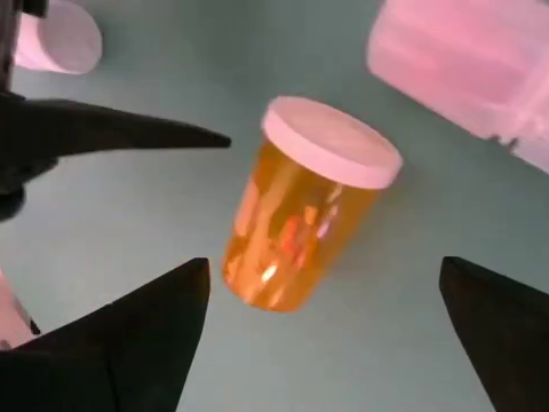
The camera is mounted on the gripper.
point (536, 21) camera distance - 8.1 cm
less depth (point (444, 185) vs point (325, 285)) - point (444, 185)
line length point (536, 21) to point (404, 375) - 13.1 cm
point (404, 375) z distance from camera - 14.9 cm
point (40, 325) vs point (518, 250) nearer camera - point (518, 250)
